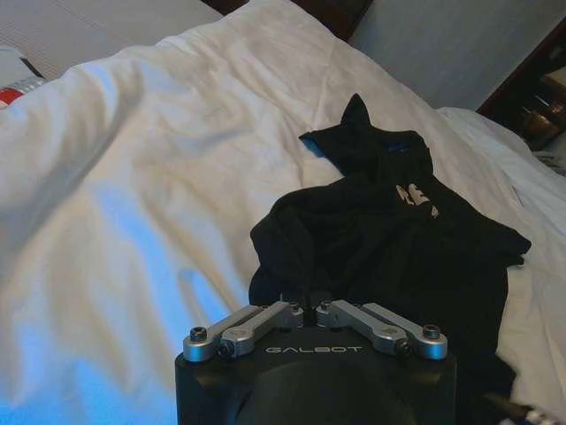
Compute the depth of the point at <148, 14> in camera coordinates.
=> 1.071 meters
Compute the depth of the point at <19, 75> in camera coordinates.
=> 0.562 meters
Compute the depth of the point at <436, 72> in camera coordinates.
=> 3.439 meters
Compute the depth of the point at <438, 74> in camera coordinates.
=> 3.447 meters
